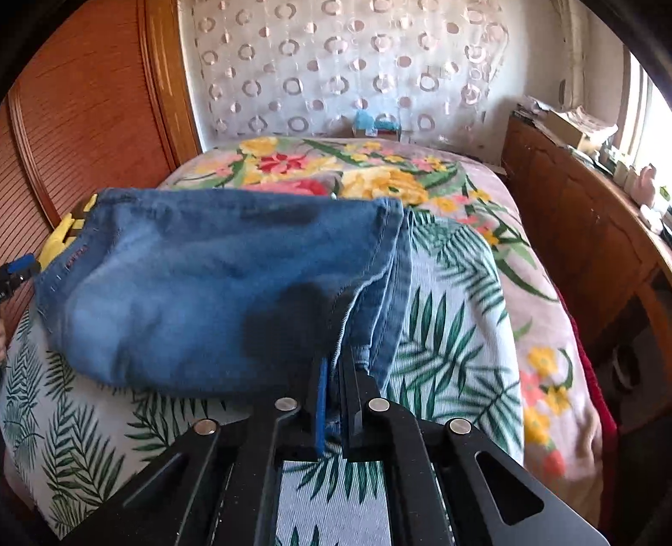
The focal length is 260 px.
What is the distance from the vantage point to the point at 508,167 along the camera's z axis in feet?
4.863

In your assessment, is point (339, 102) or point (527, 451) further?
point (339, 102)

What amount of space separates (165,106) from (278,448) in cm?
149.8

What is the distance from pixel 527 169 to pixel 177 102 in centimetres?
247.5

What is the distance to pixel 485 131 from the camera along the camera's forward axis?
148.7 centimetres

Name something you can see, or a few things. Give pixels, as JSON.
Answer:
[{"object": "wooden cabinet", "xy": [581, 235]}]

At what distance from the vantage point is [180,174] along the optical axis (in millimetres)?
862

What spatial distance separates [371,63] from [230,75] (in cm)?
103.3

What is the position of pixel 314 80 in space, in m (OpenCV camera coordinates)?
(-0.145, -1.360, 1.510)

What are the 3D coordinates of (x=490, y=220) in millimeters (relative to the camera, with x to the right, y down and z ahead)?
(461, -163, 689)

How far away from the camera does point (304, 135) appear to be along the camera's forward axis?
183.2cm

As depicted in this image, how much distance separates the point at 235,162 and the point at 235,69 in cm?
125.6

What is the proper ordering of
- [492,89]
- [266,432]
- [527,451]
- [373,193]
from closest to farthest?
[266,432]
[527,451]
[373,193]
[492,89]

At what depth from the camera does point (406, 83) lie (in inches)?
56.16

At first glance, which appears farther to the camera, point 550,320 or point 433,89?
point 433,89

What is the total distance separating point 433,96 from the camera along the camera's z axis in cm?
143.3

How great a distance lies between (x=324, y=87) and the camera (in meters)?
1.548

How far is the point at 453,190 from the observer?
32.10 inches
